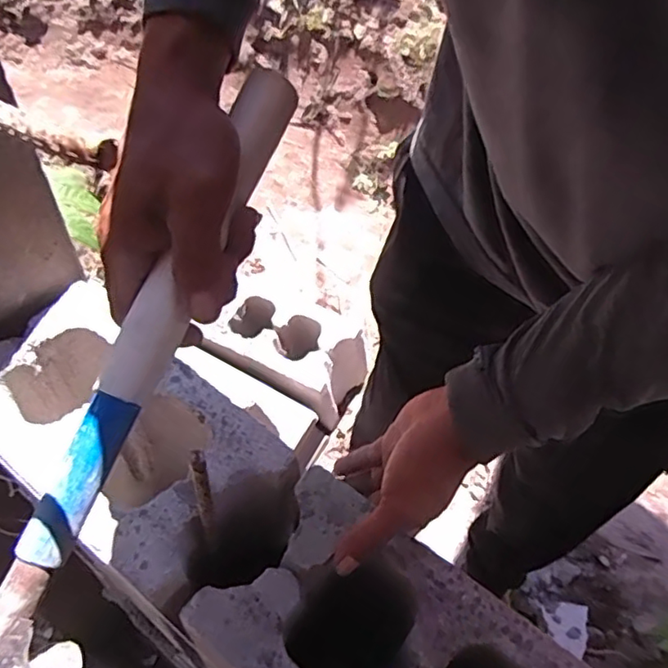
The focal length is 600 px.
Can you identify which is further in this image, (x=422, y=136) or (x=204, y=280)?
(x=422, y=136)

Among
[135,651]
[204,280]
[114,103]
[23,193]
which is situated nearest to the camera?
[204,280]

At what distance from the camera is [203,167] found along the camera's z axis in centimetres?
31.9

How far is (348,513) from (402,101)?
1.61 m

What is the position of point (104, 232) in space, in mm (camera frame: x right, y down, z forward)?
(-124, -53, 328)

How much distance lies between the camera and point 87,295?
1.871ft

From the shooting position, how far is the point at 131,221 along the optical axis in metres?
0.32

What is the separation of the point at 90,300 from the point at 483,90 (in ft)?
1.31

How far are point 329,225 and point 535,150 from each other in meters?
1.41

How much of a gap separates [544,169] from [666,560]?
1.11 metres

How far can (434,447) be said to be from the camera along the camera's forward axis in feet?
1.34

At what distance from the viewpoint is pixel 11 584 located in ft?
0.95

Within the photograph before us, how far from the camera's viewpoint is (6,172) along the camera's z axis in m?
0.47

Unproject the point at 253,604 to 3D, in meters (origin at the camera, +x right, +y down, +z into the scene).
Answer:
(-0.056, 0.189, 0.401)

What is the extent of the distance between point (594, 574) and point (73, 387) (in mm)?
1027

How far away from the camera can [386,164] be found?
6.014 feet

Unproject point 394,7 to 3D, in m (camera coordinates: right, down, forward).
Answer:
(0.177, -0.946, 1.860)

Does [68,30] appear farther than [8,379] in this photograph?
Yes

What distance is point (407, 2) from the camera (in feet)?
6.05

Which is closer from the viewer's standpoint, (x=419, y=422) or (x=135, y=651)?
(x=419, y=422)

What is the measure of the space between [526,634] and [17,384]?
0.46 meters

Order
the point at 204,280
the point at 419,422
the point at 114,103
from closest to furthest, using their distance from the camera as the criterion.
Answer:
the point at 204,280
the point at 419,422
the point at 114,103

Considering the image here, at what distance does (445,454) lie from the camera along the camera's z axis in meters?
0.40
